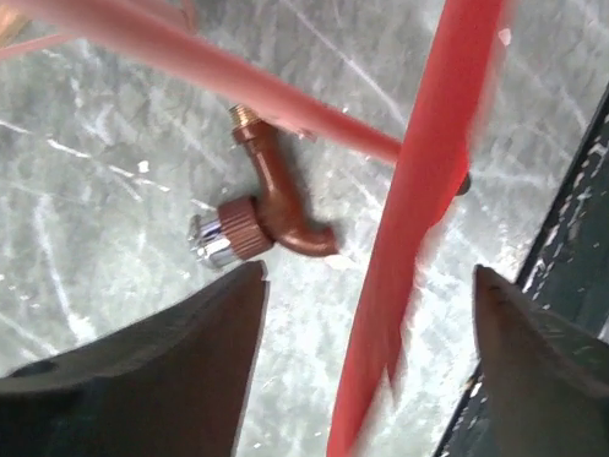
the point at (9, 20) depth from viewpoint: 34.5 cm.
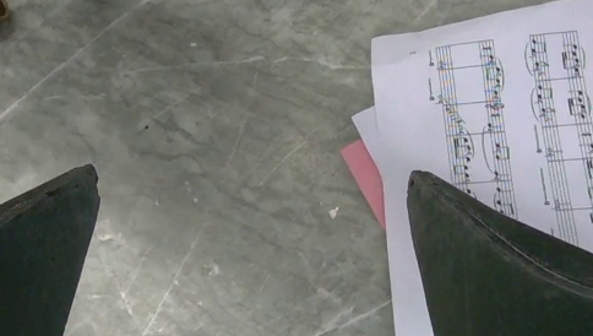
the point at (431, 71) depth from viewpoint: 27.7 cm.
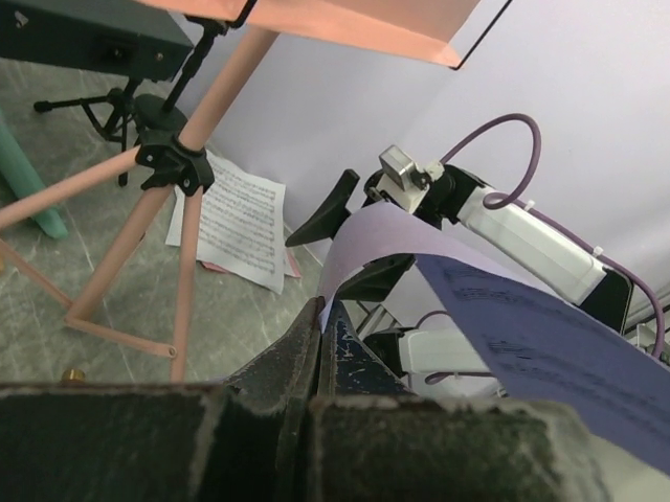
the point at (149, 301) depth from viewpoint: 58.9 cm.
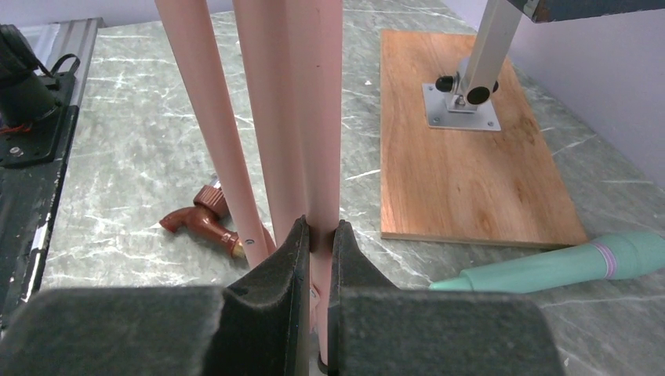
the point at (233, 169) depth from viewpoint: 13.4 cm.
